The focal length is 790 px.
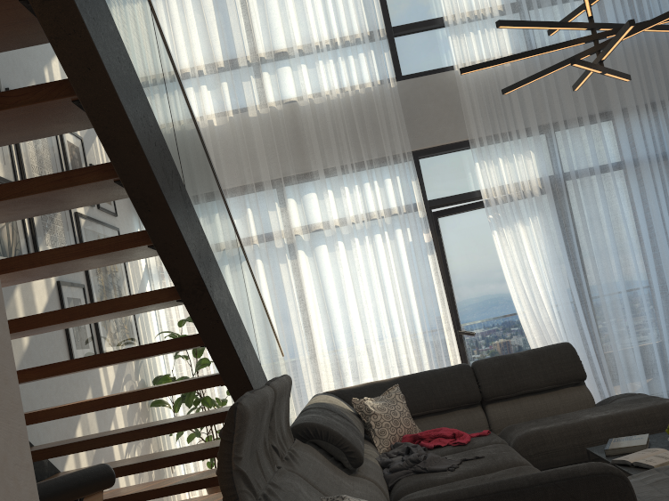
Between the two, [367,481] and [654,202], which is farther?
[654,202]

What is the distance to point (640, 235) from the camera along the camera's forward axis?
20.9ft

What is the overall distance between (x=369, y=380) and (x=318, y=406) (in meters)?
2.43

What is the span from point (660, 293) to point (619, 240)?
22.1 inches

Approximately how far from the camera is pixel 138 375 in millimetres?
5826

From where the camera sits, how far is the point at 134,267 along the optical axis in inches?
248

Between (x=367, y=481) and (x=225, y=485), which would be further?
(x=367, y=481)

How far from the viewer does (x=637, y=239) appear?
6.47 meters

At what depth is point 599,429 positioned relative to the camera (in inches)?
155

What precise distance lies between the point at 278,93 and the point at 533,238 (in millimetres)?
2417

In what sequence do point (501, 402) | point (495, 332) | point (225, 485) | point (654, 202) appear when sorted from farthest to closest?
1. point (495, 332)
2. point (654, 202)
3. point (501, 402)
4. point (225, 485)

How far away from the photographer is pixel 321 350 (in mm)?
6486

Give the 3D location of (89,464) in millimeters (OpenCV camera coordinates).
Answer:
(-1401, 1230, 4542)

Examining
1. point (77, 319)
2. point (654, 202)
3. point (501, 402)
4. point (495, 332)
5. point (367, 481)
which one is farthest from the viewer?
point (495, 332)

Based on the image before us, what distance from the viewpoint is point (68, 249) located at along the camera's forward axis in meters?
2.60

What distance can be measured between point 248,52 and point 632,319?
3.87 m

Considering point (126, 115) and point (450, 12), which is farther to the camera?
point (450, 12)

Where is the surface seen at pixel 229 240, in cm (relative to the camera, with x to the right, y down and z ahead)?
(-50, -5, 376)

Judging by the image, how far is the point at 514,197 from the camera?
253 inches

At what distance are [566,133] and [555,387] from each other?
257 cm

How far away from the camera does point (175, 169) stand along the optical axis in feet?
8.61

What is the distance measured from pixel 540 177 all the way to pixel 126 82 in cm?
484

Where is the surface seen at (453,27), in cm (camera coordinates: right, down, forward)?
(99, -186, 661)
